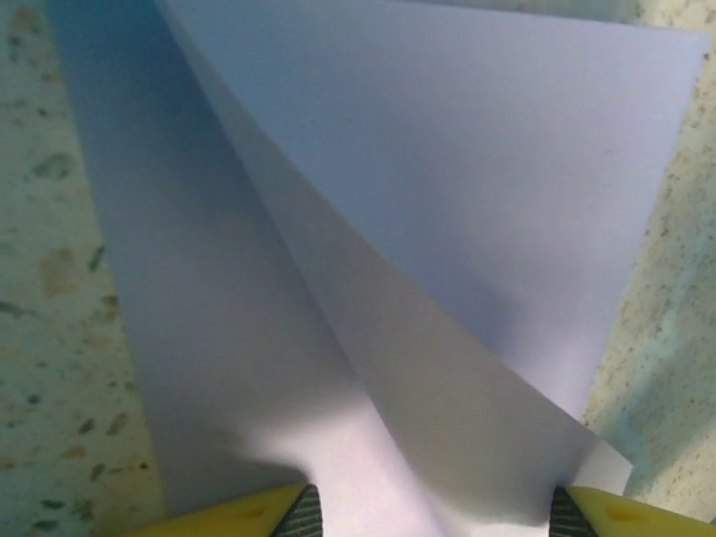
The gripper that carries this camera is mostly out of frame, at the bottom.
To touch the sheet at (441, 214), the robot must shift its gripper 0.1 cm to the right, 5.0 cm up and 1.6 cm forward.
